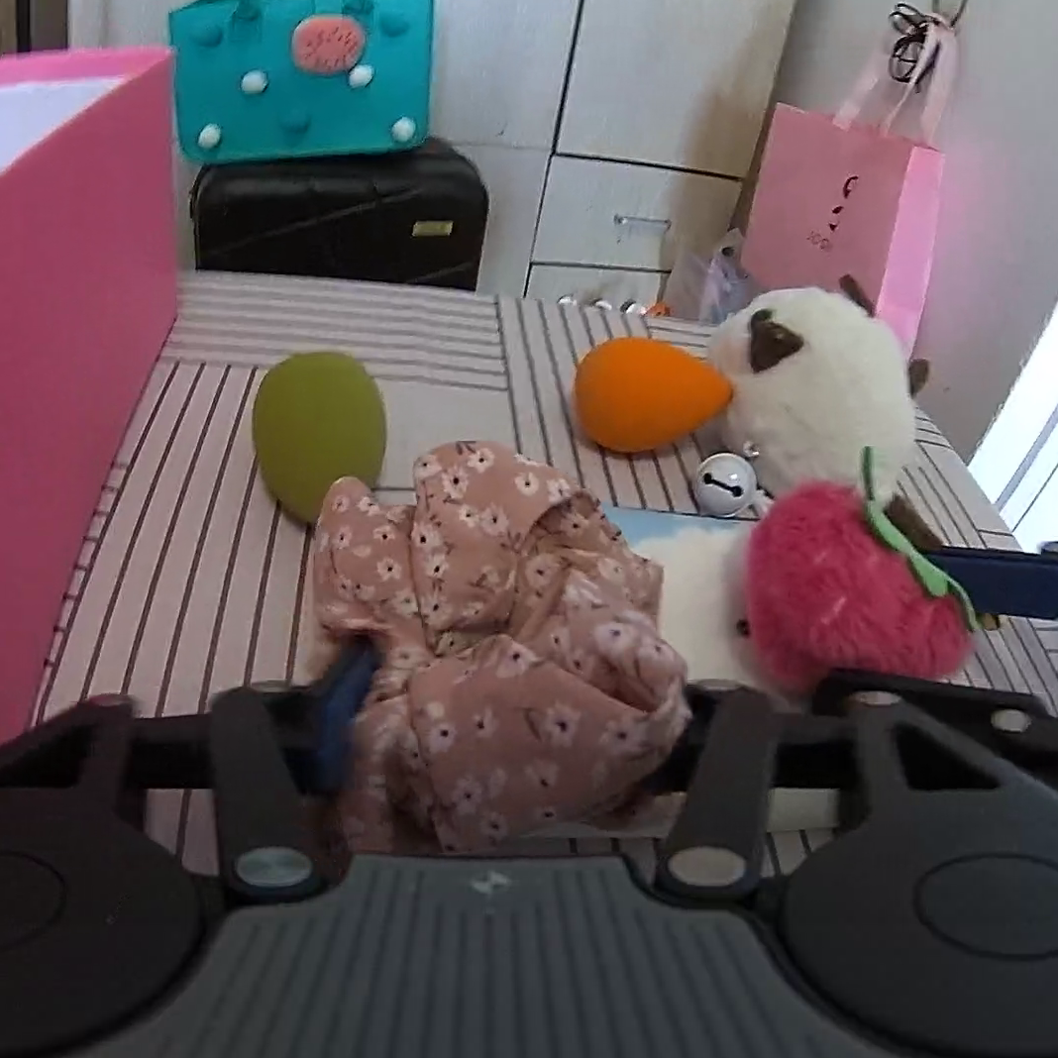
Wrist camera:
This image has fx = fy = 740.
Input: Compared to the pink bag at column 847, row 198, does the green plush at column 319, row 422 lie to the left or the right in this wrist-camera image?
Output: left
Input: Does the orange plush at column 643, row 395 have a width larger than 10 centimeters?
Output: no
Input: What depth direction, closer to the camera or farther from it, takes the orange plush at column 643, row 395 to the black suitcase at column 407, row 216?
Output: farther
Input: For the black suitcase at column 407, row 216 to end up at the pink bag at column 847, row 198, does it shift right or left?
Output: right
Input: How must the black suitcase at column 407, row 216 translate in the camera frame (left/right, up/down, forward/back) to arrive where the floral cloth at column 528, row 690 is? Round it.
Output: right by 9 centimeters; down by 33 centimeters; back by 69 centimeters
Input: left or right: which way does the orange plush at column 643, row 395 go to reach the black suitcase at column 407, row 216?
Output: left
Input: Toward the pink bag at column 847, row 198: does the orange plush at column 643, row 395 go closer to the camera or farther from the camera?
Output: farther
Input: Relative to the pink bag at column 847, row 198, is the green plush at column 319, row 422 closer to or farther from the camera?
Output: closer
